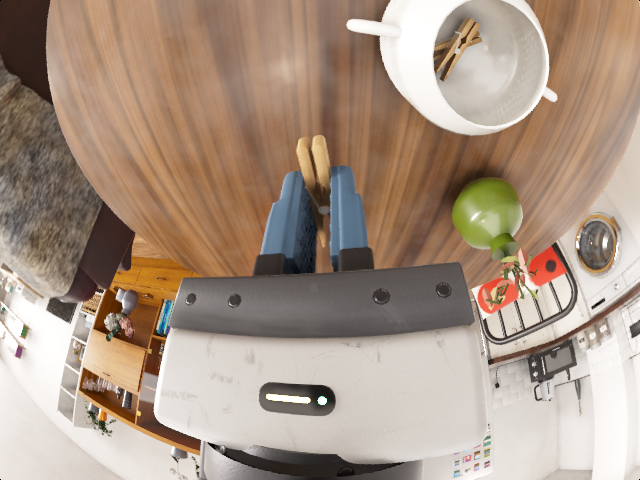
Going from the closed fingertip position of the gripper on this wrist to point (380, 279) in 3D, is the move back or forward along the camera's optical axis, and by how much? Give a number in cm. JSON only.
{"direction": "back", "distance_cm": 6.4}

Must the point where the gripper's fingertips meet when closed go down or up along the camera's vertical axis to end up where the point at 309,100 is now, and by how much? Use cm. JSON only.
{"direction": "up", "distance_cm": 11.9}

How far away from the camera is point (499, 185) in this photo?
0.769ft

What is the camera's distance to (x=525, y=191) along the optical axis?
28.3 cm

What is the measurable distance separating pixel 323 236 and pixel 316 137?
62 millimetres

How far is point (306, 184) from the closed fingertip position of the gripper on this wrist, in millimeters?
19

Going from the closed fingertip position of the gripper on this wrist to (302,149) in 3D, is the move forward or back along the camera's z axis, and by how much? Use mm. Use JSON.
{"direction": "back", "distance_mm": 32}

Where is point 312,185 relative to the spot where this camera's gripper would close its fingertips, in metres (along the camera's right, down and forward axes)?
(-0.006, -0.002, -0.016)

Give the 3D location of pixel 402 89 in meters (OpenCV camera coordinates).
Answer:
(0.061, -0.111, 0.146)

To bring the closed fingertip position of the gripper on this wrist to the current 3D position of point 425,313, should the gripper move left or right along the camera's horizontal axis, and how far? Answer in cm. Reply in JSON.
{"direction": "right", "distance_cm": 2.5}

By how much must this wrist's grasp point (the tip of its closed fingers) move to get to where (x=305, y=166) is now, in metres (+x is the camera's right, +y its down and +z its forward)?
(-0.009, -0.009, -0.025)

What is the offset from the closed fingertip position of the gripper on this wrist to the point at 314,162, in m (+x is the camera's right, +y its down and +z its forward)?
(-0.005, -0.013, -0.018)

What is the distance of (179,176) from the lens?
29.7cm

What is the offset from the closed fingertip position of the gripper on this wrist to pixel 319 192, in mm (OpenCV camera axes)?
(-2, 0, -9)

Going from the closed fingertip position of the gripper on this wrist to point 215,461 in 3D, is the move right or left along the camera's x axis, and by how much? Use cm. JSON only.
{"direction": "left", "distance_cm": 2.8}

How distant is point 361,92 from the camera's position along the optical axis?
208 millimetres

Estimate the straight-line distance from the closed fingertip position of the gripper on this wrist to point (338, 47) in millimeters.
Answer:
160

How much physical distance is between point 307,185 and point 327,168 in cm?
1.4

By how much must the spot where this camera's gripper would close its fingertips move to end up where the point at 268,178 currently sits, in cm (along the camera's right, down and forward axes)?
(-7.0, -5.7, 17.4)
